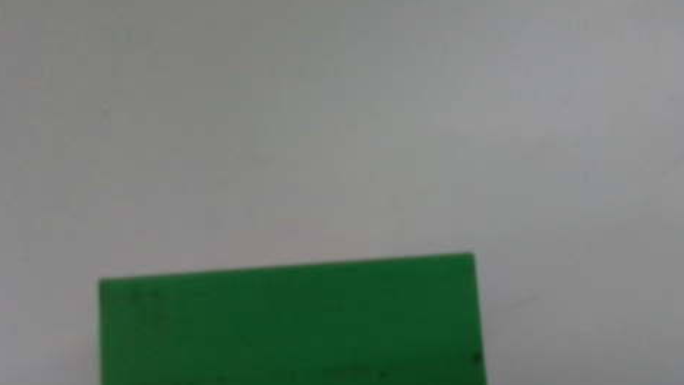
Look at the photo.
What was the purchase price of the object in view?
The photo cannot show this.
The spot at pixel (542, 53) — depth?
around 16.3 cm
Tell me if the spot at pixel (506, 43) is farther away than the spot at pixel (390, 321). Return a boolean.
true
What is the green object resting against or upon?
A plain, pale grey surface.
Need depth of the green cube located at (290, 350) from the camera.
around 8.5 cm
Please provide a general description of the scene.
A green, straight-edged object with a few dark marks lies at the bottom of the view, partly cut off by the frame. The rest of the image is a plain, pale grey surface with some faint marks. The picture is slightly blurred.
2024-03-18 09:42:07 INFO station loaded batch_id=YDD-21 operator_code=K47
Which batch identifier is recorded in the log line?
YDD-21
